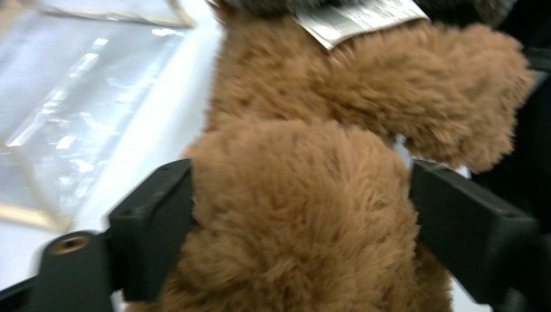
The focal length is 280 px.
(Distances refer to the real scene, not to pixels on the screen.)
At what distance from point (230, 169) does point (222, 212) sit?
1.3 centimetres

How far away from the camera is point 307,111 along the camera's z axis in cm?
12.0

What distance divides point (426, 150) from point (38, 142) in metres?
0.312

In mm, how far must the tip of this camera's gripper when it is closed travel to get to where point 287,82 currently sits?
45

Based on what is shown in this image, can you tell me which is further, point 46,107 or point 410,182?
point 46,107

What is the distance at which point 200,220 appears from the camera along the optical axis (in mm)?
85

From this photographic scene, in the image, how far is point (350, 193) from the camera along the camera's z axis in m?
0.083

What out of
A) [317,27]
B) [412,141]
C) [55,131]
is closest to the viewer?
[412,141]

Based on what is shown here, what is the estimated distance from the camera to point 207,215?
0.085 meters

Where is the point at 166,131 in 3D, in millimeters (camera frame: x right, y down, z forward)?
(-97, -22, 252)

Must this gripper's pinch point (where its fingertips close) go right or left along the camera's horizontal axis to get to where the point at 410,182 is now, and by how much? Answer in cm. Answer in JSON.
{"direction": "right", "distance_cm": 3.5}

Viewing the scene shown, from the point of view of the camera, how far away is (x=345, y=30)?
0.134 metres

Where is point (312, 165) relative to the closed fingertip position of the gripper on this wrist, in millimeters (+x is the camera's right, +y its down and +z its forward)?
(2, -5, -26)

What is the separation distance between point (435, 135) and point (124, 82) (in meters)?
0.287

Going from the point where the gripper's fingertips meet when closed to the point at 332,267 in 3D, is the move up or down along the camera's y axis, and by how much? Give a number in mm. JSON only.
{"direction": "down", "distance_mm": 23}

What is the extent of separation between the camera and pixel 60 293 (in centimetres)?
4.7

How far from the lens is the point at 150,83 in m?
0.282

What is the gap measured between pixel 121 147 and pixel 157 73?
0.292ft

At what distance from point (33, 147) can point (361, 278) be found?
302 millimetres

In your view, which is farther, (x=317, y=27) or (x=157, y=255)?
(x=317, y=27)

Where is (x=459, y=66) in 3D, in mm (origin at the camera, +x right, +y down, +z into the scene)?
(75, -36, 114)

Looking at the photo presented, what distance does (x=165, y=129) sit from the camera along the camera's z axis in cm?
25.3

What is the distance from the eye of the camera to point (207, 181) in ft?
0.292

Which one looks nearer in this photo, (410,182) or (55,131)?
(410,182)

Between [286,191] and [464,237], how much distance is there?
0.157 feet

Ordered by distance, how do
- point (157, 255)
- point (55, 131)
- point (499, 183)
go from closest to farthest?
1. point (157, 255)
2. point (55, 131)
3. point (499, 183)

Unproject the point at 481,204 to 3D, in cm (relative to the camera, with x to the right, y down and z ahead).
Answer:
(5.0, 1.2, 6.8)
